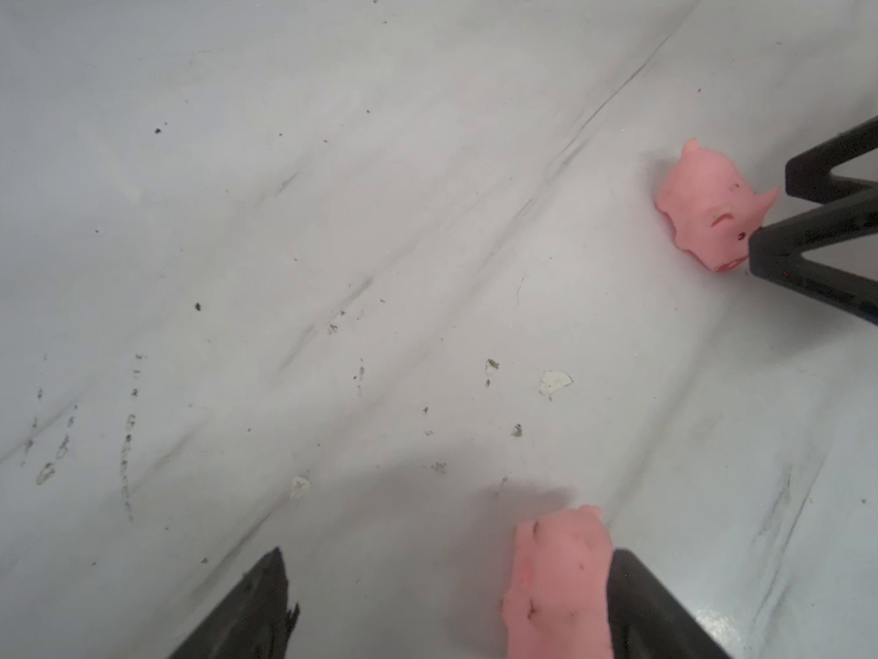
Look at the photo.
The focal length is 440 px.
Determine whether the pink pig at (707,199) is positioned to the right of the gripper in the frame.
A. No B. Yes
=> B
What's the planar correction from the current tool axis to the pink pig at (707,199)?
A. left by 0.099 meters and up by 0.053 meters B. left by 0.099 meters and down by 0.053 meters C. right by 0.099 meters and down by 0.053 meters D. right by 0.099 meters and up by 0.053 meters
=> D
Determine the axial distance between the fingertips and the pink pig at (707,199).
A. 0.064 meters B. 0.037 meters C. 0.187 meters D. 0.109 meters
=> D
